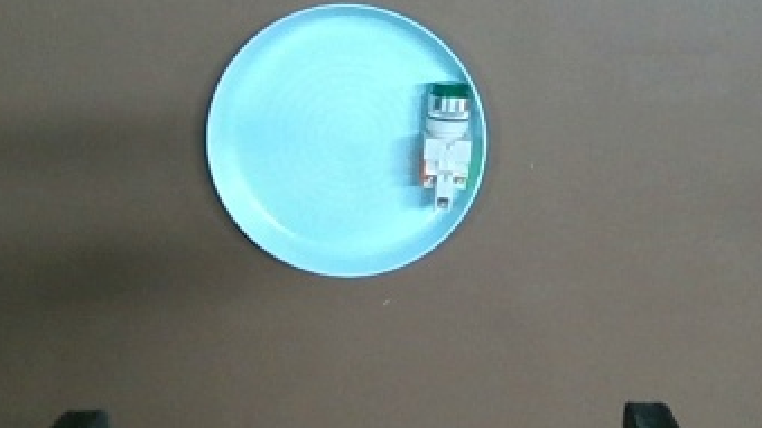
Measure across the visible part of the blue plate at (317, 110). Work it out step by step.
Physical size ≈ 18.4 cm
Edges: (346, 5), (346, 276)
Size in pixels = 276 - 5 = 271 px
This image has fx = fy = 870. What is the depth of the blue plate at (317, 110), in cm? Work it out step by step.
Depth = focal length * physical size / size in pixels = 870 * 18.4 / 271 = 59.1 cm
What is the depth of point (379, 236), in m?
0.598
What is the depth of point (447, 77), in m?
0.579
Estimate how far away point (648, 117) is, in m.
0.592
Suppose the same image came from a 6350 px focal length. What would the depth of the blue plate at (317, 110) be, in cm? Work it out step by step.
Depth = focal length * physical size / size in pixels = 6350 * 18.4 / 271 = 431.1 cm
